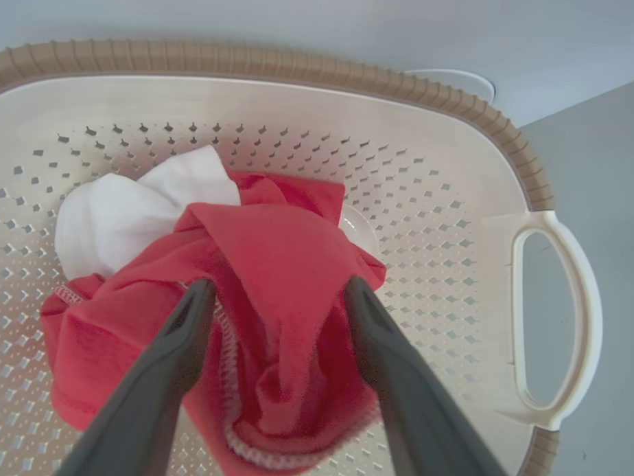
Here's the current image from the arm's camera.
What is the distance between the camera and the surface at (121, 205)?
Around 16 cm.
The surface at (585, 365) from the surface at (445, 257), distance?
My estimate is 8 cm.
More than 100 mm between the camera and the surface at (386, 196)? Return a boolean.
true
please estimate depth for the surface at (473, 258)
Estimated at 19 cm.
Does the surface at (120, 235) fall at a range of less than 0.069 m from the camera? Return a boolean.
false
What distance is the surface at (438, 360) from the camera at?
I'd estimate 21 cm.
